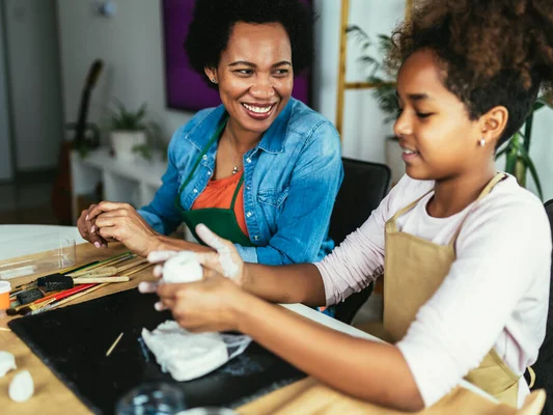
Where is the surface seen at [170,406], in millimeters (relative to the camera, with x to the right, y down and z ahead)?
(-131, 247, 745)

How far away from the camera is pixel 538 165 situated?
2.16 m

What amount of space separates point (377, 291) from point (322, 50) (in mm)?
1126

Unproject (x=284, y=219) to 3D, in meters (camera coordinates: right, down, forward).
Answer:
(0.02, 0.03, 1.54)

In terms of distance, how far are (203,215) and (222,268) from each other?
0.57 metres

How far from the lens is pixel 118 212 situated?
4.73 ft

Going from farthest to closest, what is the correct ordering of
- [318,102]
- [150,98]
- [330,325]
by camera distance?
[150,98] > [318,102] > [330,325]

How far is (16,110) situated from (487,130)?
5.68 m

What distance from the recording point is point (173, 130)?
12.9 feet

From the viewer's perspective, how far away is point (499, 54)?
92cm

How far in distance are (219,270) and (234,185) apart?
59cm

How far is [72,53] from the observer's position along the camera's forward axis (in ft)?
17.3

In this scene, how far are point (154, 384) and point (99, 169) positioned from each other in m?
3.77

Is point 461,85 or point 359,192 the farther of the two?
point 359,192

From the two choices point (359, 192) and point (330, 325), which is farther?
point (359, 192)

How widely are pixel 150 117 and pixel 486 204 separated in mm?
3464

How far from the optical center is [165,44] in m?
3.75

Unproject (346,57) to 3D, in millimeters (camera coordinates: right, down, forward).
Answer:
(305, -657, 2616)

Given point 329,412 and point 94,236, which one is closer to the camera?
point 329,412

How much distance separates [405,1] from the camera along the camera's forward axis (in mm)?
2416

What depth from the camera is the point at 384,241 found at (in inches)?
50.4

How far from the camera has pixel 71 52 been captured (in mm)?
5281

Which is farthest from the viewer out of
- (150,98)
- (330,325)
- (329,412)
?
(150,98)
